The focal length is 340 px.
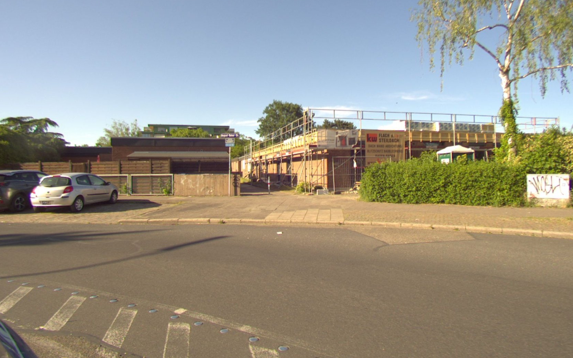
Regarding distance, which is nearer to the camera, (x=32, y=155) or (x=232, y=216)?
(x=232, y=216)

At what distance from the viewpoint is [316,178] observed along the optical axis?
69.6ft

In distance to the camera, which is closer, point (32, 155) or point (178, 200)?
point (178, 200)

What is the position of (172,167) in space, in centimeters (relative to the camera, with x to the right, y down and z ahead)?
(-682, -64, 2039)

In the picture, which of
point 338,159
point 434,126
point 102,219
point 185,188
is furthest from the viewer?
point 434,126

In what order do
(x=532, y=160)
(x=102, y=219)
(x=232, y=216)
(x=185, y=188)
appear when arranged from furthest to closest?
(x=185, y=188) → (x=532, y=160) → (x=102, y=219) → (x=232, y=216)

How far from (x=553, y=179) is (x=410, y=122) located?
10989 millimetres

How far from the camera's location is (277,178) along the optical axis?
3186cm

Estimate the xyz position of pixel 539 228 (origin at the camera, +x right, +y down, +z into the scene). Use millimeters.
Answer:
(5759, 1087, 7898)

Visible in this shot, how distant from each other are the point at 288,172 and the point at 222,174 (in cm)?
886

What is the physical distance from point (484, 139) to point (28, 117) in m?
34.4

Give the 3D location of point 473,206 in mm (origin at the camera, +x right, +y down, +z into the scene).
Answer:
(6220, 883, 11485)

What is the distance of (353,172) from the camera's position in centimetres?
2013

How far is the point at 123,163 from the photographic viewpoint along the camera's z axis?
1900 cm

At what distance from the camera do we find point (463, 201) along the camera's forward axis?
12.5 m

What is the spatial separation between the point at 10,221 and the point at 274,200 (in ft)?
30.7

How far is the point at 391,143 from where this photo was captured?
1948 centimetres

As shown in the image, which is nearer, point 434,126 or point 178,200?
point 178,200

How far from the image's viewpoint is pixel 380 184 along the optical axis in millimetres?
13976

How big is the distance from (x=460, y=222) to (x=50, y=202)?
1381cm

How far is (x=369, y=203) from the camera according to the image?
1326 centimetres

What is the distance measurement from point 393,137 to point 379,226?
1170 centimetres

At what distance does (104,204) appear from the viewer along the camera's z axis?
50.5ft
